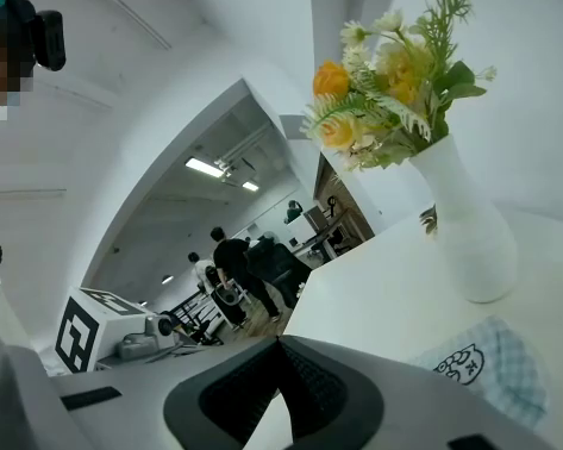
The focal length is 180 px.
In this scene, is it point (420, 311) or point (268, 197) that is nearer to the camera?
point (420, 311)

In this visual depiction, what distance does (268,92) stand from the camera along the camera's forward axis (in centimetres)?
108.0

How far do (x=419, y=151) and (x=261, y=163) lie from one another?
449.6cm

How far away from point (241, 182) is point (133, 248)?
3.143 metres

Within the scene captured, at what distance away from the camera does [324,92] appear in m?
0.120

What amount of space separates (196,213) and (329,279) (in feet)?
15.175

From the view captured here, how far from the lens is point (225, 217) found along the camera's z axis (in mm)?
4670

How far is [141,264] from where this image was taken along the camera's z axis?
3.884 m

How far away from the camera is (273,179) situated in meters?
4.421

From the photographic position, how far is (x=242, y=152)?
3571mm

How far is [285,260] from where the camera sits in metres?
1.759

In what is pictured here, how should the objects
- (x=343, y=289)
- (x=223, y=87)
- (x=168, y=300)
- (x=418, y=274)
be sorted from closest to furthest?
(x=418, y=274) → (x=343, y=289) → (x=223, y=87) → (x=168, y=300)

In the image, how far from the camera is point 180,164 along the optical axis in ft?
9.919

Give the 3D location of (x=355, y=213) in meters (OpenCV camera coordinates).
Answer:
(1.097, -0.182, 2.578)

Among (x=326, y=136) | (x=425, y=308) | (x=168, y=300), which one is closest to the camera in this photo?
(x=326, y=136)

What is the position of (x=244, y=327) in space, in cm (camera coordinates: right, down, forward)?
(-65.4, 178.9, 279.9)

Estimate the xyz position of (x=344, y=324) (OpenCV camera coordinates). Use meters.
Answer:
(0.124, 0.192, 0.307)

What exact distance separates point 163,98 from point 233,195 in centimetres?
331.6

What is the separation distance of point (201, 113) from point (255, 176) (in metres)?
3.217

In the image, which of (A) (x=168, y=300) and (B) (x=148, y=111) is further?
(A) (x=168, y=300)

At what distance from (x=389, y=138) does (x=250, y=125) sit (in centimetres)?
361.7

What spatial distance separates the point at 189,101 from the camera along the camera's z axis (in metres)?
1.276

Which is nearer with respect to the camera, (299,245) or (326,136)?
(326,136)
